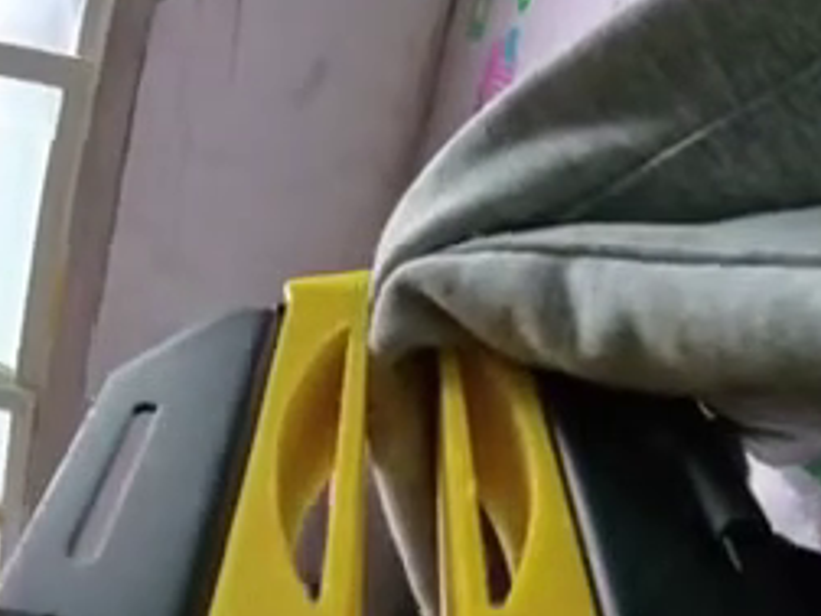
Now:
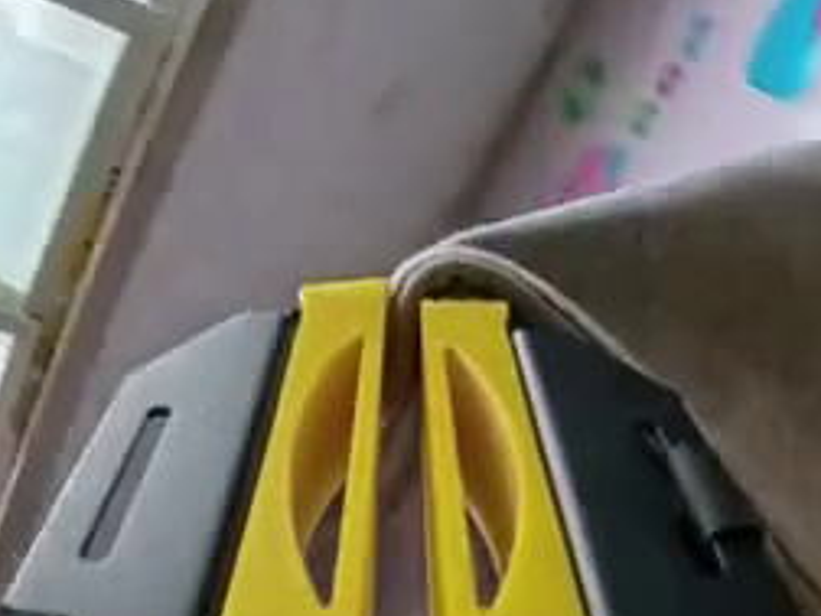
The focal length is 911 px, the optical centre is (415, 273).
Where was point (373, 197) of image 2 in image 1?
[316, 178]
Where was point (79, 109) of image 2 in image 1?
[33, 171]
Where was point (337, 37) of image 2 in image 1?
[244, 34]
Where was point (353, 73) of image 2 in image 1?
[267, 65]
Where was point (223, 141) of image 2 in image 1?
[158, 159]
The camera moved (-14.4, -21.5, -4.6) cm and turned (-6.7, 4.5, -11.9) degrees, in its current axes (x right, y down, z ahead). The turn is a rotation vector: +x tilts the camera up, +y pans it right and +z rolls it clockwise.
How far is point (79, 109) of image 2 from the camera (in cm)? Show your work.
In image 1: (33, 171)
Lens distortion: too large to triangulate
Depth ≈ 145.3 cm
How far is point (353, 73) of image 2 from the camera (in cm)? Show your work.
In image 1: (267, 65)
Lens distortion: small
Without the rotation = (267, 65) rotated by (6.7, -4.5, 11.9) degrees = (246, -89)
Disparity in y = -89 − 73 = -162 px
Pixels from centre = -89 − 273 = -362 px
Depth = (focal length × move down − pixels from centre × move ahead) ÷ disparity = (911 × (-21.5) − (-362) × (-4.6)) ÷ (-162) = (-19586.5 − 1665.2) ÷ (-162) = -21251.7 ÷ (-162) = 131.2 cm
